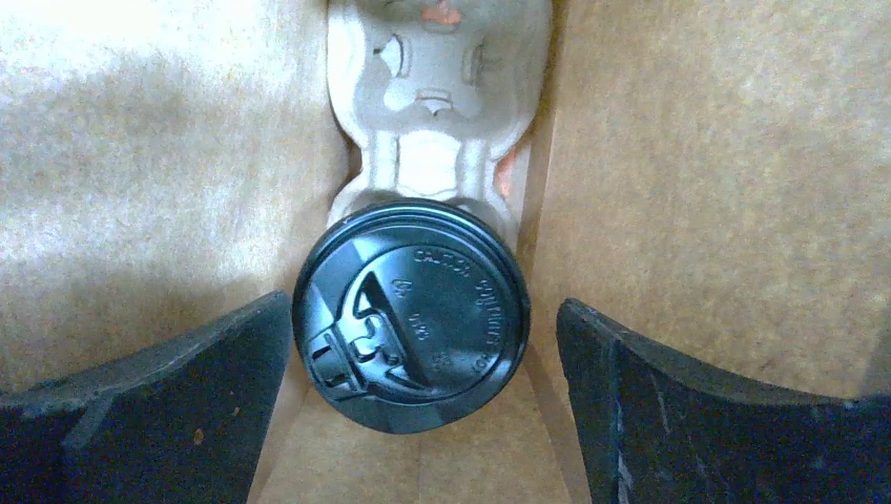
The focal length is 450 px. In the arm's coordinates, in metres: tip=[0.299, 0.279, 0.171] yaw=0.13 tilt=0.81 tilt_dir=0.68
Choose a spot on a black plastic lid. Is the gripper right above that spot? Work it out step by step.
Black plastic lid: pixel (413, 298)
Where the gripper would land: (423, 303)
Gap right in the picture ≈ -0.007 m
Gap up in the picture ≈ 0.007 m
Picture right, in the arm's axes = (cos(yaw), sin(yaw)) = (cos(0.13), sin(0.13)) = (0.992, 0.130)
Picture up, in the arm's axes = (-sin(yaw), cos(yaw)) = (-0.130, 0.992)
Move = gap right · picture right + gap up · picture up = -0.007 · (0.992, 0.130) + 0.007 · (-0.130, 0.992) = (-0.008, 0.006) m
Goal = tip + move = (0.299, 0.279) + (-0.008, 0.006) = (0.291, 0.285) m
Length of the move = √((-0.008)² + 0.006²) = 0.010 m
Lined up (within 0.02 m)? 0.010 < 0.02, so yes
